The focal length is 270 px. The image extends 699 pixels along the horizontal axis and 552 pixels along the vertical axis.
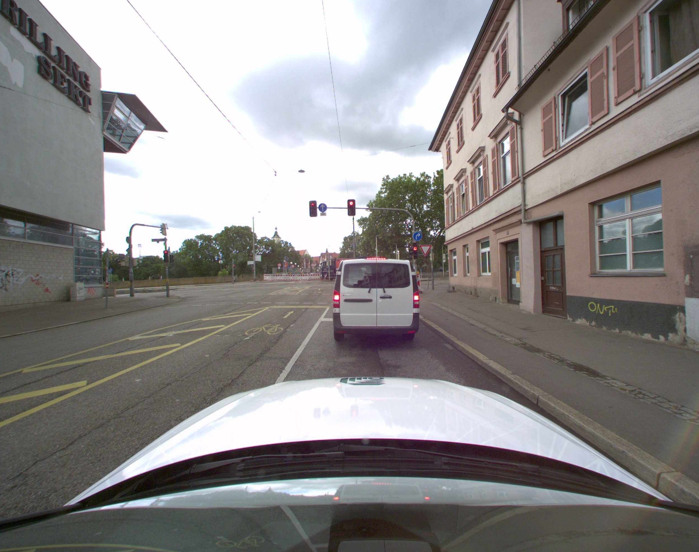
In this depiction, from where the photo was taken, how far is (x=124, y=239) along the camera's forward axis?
2139 centimetres

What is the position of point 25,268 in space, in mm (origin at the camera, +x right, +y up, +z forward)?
(-16637, 396, 14458)

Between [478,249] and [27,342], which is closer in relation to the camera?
[27,342]

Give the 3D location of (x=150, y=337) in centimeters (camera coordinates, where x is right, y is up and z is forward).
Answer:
(-490, -150, 684)

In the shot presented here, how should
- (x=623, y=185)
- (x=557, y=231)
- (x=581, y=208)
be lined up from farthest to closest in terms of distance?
(x=557, y=231) → (x=581, y=208) → (x=623, y=185)

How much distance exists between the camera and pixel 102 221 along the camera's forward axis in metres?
18.5

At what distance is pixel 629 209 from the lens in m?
5.78

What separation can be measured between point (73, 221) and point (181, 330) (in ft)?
49.2

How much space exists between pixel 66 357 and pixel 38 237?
15.4 m

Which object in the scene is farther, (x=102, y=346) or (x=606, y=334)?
(x=102, y=346)

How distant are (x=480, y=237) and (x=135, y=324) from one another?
1450cm

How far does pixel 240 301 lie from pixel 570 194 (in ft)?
46.4

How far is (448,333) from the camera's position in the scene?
6.35 meters

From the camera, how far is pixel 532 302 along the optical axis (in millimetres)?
8893

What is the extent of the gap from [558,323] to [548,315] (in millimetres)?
1296

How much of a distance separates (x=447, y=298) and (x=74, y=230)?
75.9 ft

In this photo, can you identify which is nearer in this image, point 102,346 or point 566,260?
point 102,346

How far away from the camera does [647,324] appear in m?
5.31

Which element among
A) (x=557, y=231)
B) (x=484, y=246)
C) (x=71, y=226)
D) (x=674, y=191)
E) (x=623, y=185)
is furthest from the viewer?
(x=71, y=226)

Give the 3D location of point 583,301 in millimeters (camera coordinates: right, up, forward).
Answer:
(6140, -667, 6858)

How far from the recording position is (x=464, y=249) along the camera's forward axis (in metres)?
15.9

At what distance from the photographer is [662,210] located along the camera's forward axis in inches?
196

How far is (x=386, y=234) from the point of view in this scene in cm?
4190
